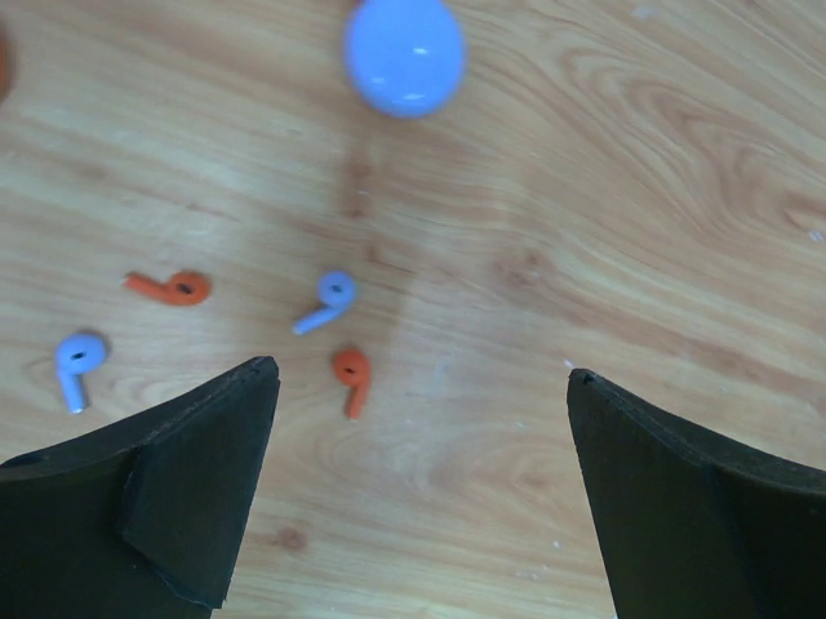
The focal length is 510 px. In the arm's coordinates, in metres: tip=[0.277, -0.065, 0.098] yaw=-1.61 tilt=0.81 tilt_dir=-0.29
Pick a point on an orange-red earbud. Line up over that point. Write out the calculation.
Orange-red earbud: pixel (351, 364)
Spot straight below the gripper: (373, 335)
Error right in the picture ~ -0.011 m
Error up in the picture ~ -0.012 m
Picture right, in the arm's axes = (cos(yaw), sin(yaw)) = (cos(-1.61), sin(-1.61)) = (-0.039, -0.999)
Picture up, in the arm's axes = (-sin(yaw), cos(yaw)) = (0.999, -0.039)
Move = error right * picture right + error up * picture up = -0.011 * (-0.039, -0.999) + (-0.012) * (0.999, -0.039) = (-0.012, 0.011) m
Target = tip + move = (0.277, -0.065) + (-0.012, 0.011) = (0.265, -0.054) m
Length of the move = sqrt((-0.012)**2 + 0.011**2) = 0.016 m
Lined up to begin with (within 0.02 m)? 0.016 < 0.02, so yes
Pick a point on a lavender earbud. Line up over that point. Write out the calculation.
Lavender earbud: pixel (81, 353)
Spot straight below the gripper: (373, 335)
Error right in the picture ~ -0.119 m
Error up in the picture ~ -0.006 m
Picture right, in the arm's axes = (cos(yaw), sin(yaw)) = (cos(-1.61), sin(-1.61)) = (-0.039, -0.999)
Picture up, in the arm's axes = (-sin(yaw), cos(yaw)) = (0.999, -0.039)
Move = error right * picture right + error up * picture up = -0.119 * (-0.039, -0.999) + (-0.006) * (0.999, -0.039) = (-0.001, 0.119) m
Target = tip + move = (0.277, -0.065) + (-0.001, 0.119) = (0.276, 0.054) m
Length of the move = sqrt((-0.001)**2 + 0.119**2) = 0.119 m
Lined up to begin with (within 0.02 m)? 0.119 >= 0.02, so no
